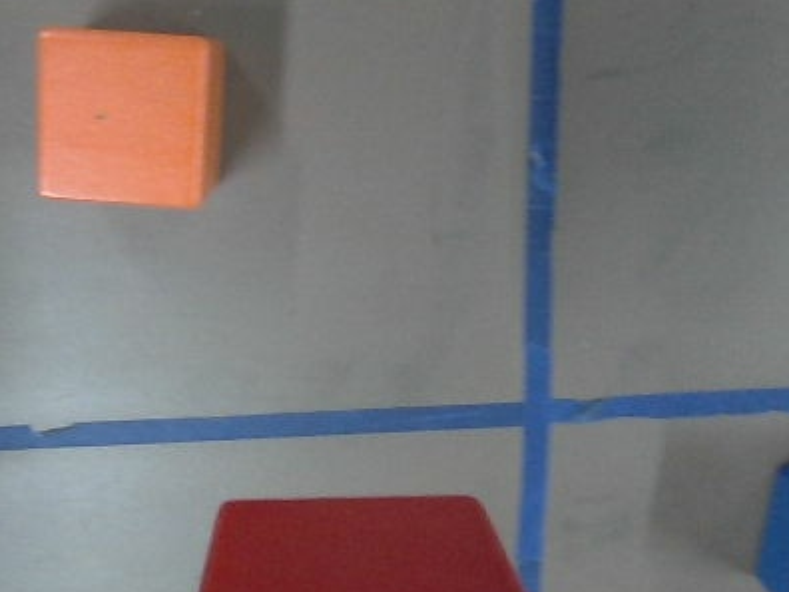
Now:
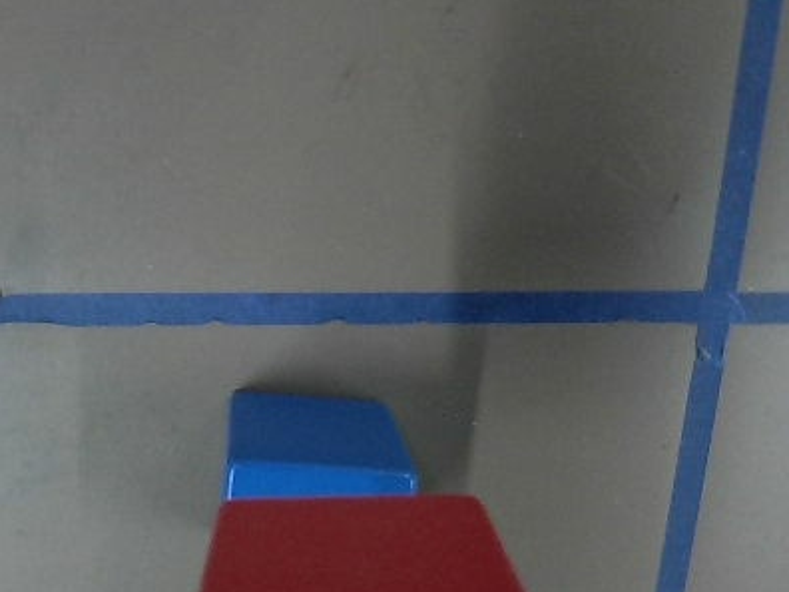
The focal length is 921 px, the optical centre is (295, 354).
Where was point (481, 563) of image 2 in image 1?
on the gripper
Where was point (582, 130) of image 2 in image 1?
out of view
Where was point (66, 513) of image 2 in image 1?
[634, 563]
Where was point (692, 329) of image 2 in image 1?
out of view
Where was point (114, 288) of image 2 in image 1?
[696, 388]
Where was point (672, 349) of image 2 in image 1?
out of view
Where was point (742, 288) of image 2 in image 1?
out of view
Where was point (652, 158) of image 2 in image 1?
out of view
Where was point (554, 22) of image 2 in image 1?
out of view
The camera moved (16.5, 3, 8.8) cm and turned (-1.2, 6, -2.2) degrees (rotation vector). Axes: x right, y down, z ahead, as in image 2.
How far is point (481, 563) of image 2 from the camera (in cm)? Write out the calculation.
Same point in image 1: it moves with the camera, so can't triangulate
Estimated depth ≈ 14.4 cm
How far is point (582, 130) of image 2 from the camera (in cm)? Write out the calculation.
Same point in image 1: out of view, so can't triangulate
Estimated depth ≈ 26.0 cm
